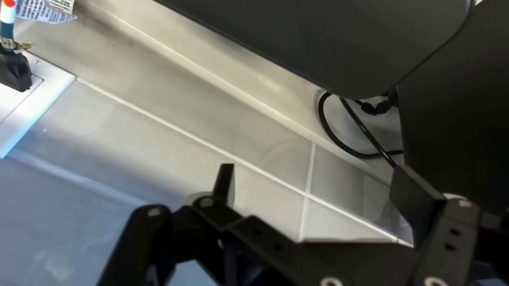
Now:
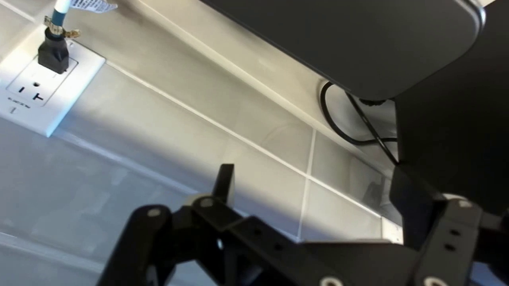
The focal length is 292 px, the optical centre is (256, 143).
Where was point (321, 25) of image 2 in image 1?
[286, 13]
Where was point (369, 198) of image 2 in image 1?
[385, 219]
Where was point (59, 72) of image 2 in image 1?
[21, 90]
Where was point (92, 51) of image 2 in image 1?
[60, 67]
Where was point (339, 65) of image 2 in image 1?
[316, 61]
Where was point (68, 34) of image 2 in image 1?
[20, 47]
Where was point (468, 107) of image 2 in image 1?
[481, 106]
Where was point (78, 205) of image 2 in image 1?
[30, 234]
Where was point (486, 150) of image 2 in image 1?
[508, 152]
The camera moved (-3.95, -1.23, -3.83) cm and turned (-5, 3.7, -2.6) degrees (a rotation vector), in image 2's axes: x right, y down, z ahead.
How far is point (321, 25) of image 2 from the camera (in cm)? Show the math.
Same point in image 1: (286, 13)
Lens distortion: small
With the camera's turn undone = (286, 13) rotated by (5, -3.7, 2.6) degrees = (275, -17)
Shift in x = 275 - 321 = -46 px
Pixels from centre = 275 - 256 = 19 px
Depth = (focal length · move right - pixels from centre · move ahead) / shift = (292 · (-3.95) - 19 · (-3.83)) / (-46) = (-1153.4 - (-72.77)) / (-46) = -1080.63 / (-46) = 23.5 cm
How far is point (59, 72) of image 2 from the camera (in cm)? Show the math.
Same point in image 1: (21, 90)
Lens distortion: small
With the camera's turn undone = (21, 90) rotated by (5, -3.7, 2.6) degrees = (-14, 47)
Shift in x = -14 - 59 = -73 px
Pixels from centre = -14 - 256 = -270 px
Depth = (focal length · move right - pixels from centre · move ahead) / shift = (292 · (-3.95) - (-270) · (-3.83)) / (-73) = (-1153.4 - 1034.1) / (-73) = -2187.5 / (-73) = 30.0 cm
